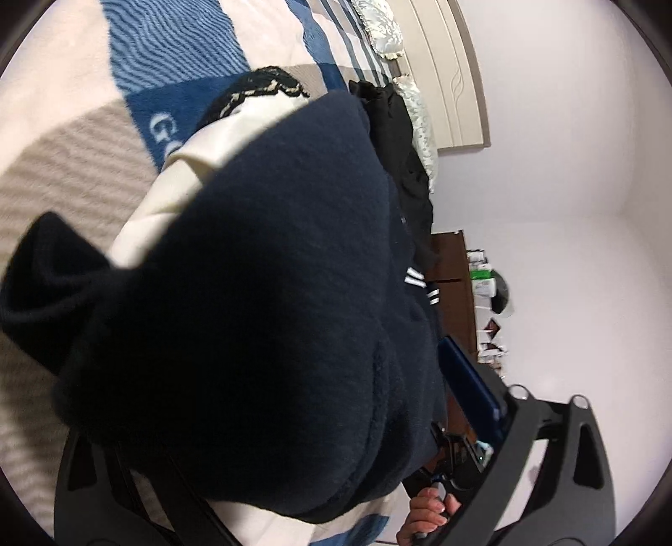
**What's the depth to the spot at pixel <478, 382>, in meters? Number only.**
0.07

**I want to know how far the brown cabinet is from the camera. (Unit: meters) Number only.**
1.15

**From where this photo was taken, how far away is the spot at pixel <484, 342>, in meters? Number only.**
1.08

